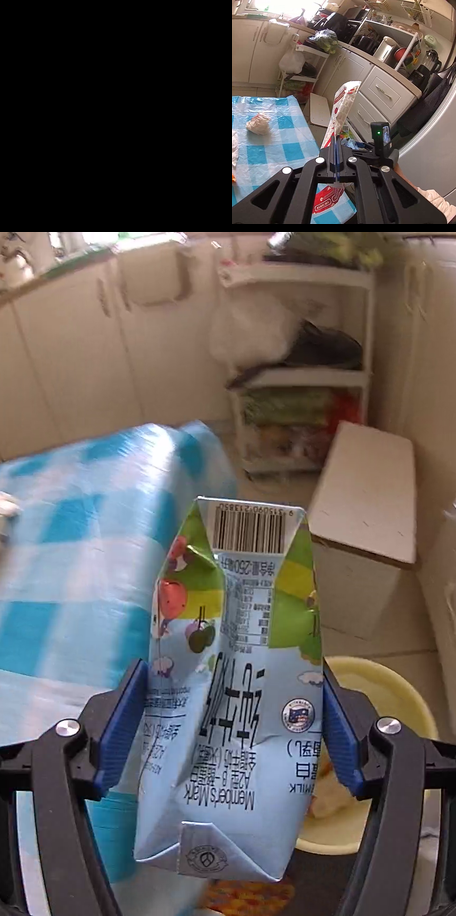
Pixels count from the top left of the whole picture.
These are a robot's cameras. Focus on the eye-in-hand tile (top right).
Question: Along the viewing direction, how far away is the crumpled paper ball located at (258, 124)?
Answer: 22.1 centimetres

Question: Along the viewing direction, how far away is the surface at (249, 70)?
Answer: 67.2 centimetres

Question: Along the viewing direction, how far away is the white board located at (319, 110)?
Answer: 78.3 centimetres

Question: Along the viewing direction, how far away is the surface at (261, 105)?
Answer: 30.4 centimetres

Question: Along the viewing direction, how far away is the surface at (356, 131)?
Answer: 76.6 centimetres

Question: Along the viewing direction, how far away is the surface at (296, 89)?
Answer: 95.0 centimetres

